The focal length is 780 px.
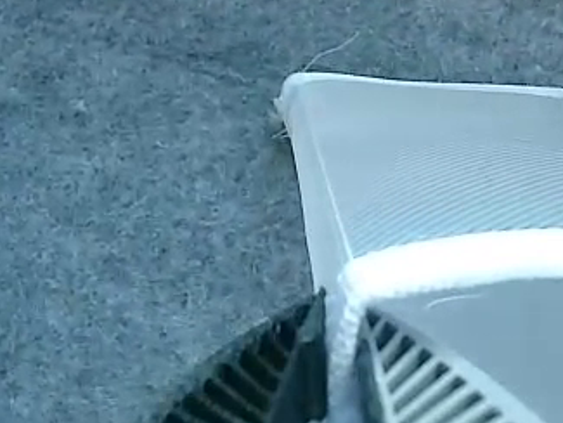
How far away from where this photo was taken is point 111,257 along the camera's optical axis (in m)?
0.315

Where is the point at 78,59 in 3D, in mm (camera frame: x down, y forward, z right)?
(-63, 334, -83)

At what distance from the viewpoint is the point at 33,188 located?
32.5 cm

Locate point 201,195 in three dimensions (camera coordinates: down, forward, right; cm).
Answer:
(-0.7, 31.6, -3.2)

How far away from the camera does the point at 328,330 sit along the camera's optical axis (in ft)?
0.433

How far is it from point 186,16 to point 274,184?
0.082 meters

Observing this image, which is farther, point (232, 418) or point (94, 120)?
point (94, 120)

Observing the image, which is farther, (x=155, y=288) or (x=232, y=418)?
(x=155, y=288)

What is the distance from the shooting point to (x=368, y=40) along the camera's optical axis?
0.322 metres

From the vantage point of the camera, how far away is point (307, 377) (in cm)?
12.3

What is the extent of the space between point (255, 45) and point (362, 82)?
0.170ft

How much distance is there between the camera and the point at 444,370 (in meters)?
0.112

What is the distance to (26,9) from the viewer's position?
1.122 ft

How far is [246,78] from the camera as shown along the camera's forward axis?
32.4cm

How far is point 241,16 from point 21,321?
15.0 cm

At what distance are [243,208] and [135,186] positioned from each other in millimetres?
44

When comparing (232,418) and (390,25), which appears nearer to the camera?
(232,418)

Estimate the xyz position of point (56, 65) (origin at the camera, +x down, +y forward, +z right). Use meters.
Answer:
(-0.061, 0.335, -0.093)

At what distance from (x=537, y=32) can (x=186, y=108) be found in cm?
14.8

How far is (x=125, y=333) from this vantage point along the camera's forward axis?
0.308m
